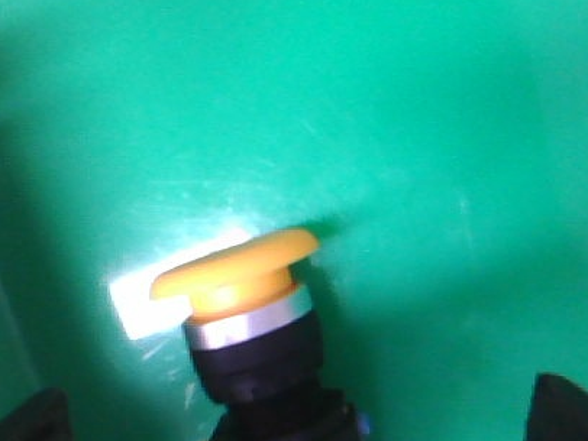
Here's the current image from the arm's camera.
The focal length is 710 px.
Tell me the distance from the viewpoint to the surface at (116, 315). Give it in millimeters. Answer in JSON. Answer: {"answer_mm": 181}
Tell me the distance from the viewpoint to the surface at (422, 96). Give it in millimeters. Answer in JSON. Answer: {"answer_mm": 181}
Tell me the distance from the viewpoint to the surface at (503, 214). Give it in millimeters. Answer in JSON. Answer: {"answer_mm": 179}
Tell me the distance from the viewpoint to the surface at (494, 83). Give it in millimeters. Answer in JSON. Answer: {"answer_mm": 180}
